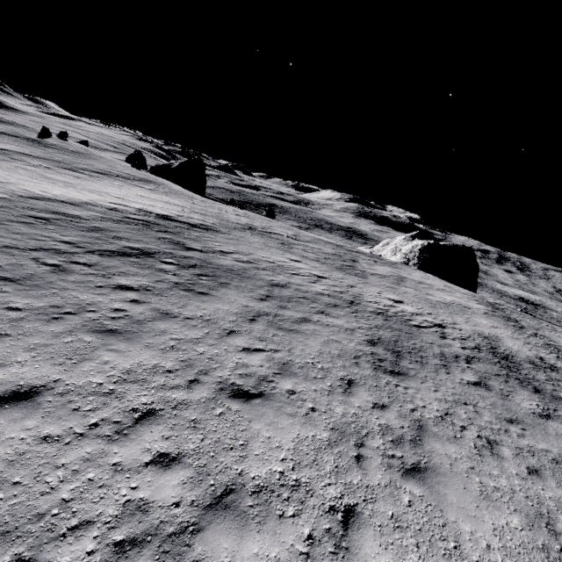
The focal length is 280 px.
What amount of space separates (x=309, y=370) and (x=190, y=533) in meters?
5.26

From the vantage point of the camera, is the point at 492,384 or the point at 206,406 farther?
the point at 492,384

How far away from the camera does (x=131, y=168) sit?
148ft

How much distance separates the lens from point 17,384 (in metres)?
5.34

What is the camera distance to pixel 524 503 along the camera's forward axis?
248 inches

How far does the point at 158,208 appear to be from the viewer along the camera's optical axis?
24188 mm

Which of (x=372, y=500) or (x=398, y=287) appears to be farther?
(x=398, y=287)

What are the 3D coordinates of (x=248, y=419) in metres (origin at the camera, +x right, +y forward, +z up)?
(-0.71, 6.21, -3.06)

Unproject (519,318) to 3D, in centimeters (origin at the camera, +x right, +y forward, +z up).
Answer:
(2197, 2589, -344)

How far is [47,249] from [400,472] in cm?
1366

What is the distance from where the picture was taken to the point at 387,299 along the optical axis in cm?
1927

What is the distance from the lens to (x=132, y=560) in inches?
140

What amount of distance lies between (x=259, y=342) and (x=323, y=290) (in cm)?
837

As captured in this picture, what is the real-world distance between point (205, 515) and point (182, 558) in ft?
1.89

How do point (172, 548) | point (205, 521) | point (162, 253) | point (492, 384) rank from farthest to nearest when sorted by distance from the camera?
point (162, 253) > point (492, 384) > point (205, 521) > point (172, 548)

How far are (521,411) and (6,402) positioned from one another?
14.9 m

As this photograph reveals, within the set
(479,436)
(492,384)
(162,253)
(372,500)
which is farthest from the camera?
(162,253)

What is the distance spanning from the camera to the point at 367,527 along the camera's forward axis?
4785 mm

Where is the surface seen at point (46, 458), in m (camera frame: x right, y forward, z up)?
(-3.60, 4.32, -2.73)

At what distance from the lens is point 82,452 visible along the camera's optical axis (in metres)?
4.55

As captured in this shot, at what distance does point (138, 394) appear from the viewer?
5.94 m

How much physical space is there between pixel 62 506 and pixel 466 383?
41.6ft

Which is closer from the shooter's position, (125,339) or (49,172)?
(125,339)
